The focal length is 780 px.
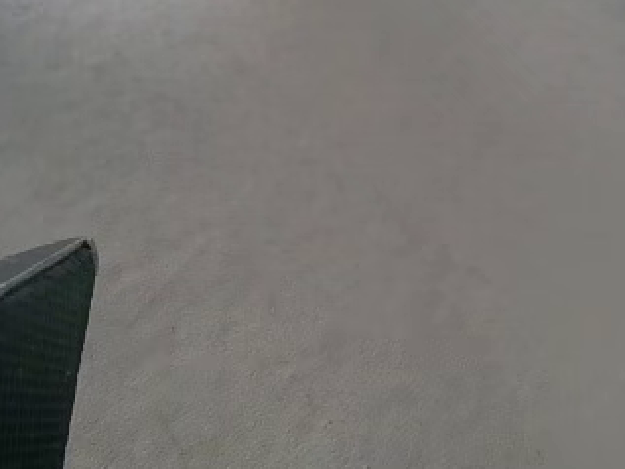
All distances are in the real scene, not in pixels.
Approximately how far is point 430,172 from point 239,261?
1.94 inches

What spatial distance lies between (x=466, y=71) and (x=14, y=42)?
0.104 metres

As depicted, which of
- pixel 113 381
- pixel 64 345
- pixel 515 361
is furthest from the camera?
pixel 515 361

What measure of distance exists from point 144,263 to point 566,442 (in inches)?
3.05

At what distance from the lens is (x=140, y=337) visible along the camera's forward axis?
12.5 cm

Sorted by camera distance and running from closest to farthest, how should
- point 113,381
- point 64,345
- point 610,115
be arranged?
point 64,345, point 113,381, point 610,115

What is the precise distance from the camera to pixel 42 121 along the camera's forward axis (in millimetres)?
148

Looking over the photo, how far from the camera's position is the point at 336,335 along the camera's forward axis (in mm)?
135

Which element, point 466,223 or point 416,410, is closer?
point 416,410

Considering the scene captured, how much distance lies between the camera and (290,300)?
13.7 centimetres

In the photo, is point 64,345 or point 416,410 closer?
point 64,345

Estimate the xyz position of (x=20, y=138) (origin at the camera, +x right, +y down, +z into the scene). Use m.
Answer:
(-0.055, -0.018, 0.143)

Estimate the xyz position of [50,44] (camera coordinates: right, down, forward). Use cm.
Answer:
(-5.5, -4.0, 16.1)

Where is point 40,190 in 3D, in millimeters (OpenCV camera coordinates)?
(-49, -8, 137)

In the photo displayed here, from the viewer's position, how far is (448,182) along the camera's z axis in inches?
6.46

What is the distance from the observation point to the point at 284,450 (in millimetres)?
120

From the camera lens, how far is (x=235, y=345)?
0.422 feet

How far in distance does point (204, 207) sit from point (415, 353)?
4.7 centimetres

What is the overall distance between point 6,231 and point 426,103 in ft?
0.316

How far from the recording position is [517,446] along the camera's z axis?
129 mm

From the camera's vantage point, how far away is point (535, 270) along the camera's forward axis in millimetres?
154

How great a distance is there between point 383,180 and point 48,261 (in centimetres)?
8.5

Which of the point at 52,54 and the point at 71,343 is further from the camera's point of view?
the point at 52,54
